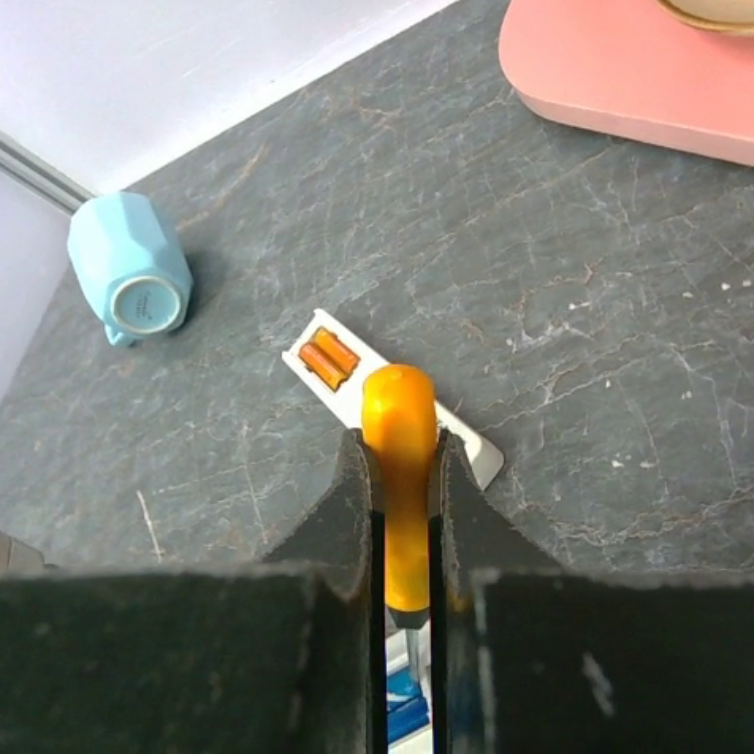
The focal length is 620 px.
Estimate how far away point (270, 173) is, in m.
0.504
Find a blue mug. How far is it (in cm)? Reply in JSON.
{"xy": [127, 258], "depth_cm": 42.7}
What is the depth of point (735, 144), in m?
0.223
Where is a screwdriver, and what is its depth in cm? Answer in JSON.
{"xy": [398, 404], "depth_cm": 12.4}
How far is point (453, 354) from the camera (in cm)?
29.3
